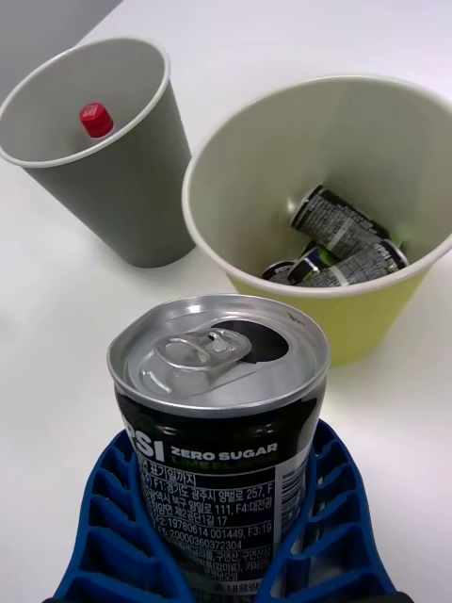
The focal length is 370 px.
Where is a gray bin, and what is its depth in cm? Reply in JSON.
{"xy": [103, 151], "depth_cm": 34.2}
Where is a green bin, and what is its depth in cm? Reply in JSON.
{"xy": [344, 325], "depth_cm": 28.3}
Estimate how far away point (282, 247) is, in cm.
43.6
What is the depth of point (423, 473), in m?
0.354
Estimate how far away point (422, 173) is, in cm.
30.4
